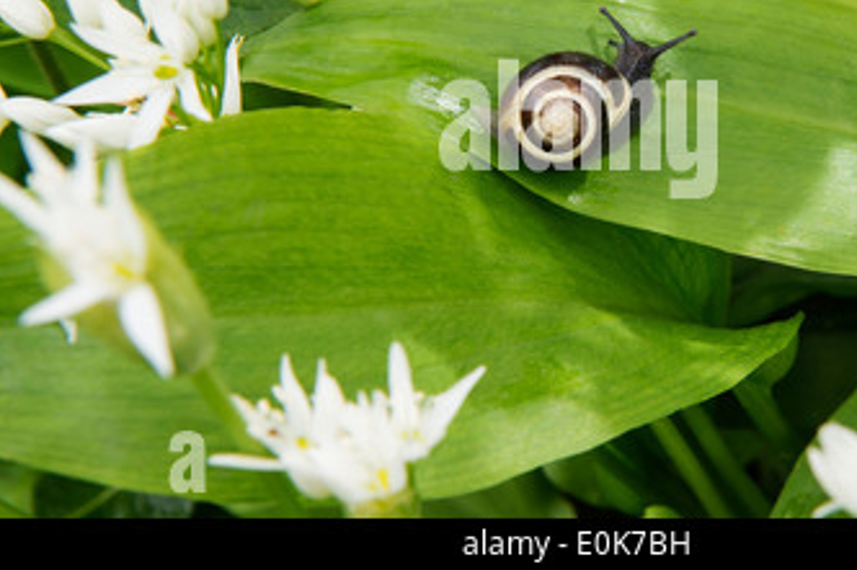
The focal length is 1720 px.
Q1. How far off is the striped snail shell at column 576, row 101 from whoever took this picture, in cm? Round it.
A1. 24 cm

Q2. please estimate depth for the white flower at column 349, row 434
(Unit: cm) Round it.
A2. 20 cm

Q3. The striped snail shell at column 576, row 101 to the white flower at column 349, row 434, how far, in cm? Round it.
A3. 6 cm

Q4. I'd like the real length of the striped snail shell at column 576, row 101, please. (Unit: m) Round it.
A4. 0.03 m

